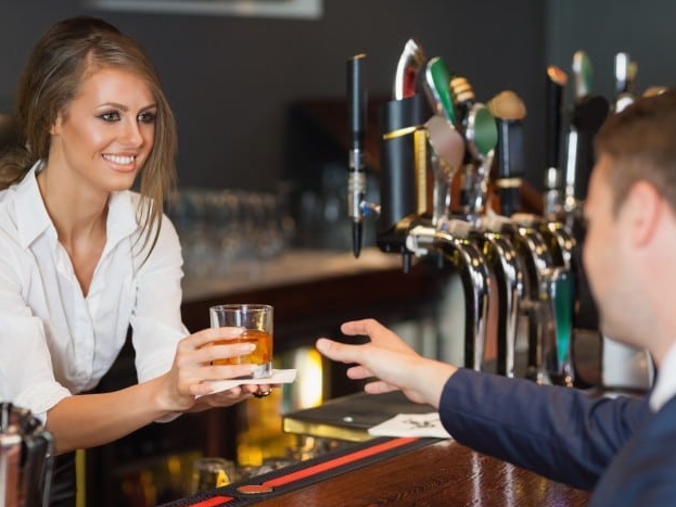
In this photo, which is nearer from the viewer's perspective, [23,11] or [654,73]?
[23,11]

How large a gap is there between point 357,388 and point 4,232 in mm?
2636

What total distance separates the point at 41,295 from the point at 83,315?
12 cm

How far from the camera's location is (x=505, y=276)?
7.89 ft

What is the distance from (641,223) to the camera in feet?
4.32

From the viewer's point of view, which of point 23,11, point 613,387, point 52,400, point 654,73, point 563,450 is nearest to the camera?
point 563,450

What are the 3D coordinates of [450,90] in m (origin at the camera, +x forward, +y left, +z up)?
(2.42, -0.22, 0.31)

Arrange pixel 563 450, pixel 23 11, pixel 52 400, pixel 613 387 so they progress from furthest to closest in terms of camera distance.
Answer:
1. pixel 23 11
2. pixel 613 387
3. pixel 52 400
4. pixel 563 450

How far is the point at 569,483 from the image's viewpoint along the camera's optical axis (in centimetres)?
169

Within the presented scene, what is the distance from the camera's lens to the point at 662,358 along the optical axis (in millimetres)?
1381

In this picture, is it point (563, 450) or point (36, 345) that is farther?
point (36, 345)

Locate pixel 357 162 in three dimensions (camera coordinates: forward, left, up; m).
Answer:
(2.37, -0.04, 0.17)

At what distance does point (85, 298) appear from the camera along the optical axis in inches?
93.5

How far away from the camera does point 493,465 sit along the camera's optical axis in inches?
80.3

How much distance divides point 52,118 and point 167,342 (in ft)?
1.53

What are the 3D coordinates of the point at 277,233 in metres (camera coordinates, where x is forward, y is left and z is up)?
(4.77, 0.23, 0.07)

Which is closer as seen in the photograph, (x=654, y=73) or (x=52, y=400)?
(x=52, y=400)

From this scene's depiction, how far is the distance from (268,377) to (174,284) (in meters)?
0.58

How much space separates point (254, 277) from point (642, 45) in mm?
3240

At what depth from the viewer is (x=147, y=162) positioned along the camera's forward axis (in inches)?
94.8

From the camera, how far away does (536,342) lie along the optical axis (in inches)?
100

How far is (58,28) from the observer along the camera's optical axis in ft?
7.57

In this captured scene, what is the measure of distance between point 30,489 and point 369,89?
14.1ft
